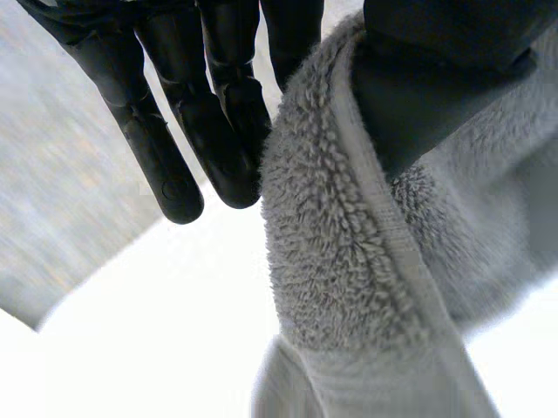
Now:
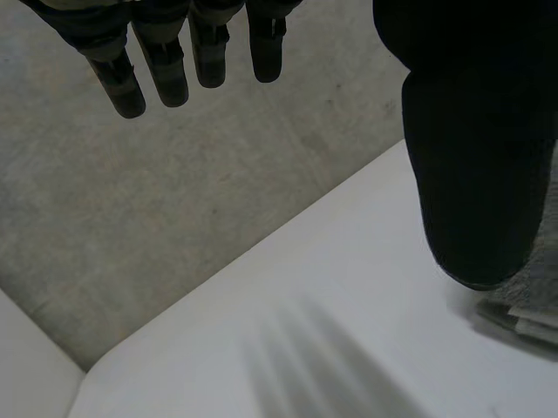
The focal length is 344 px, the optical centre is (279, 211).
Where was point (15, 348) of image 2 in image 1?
out of view
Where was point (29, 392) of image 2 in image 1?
out of view
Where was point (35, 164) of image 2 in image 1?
out of view
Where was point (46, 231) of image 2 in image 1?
out of view
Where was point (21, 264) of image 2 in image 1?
out of view
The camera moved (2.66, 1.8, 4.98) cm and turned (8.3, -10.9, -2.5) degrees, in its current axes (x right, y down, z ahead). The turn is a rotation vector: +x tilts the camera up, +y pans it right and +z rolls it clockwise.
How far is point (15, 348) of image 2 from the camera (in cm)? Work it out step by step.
In image 1: out of view, so can't triangulate
Depth ≈ 50.4 cm
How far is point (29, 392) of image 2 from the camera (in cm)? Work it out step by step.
In image 1: out of view, so can't triangulate
Depth ≈ 47.5 cm
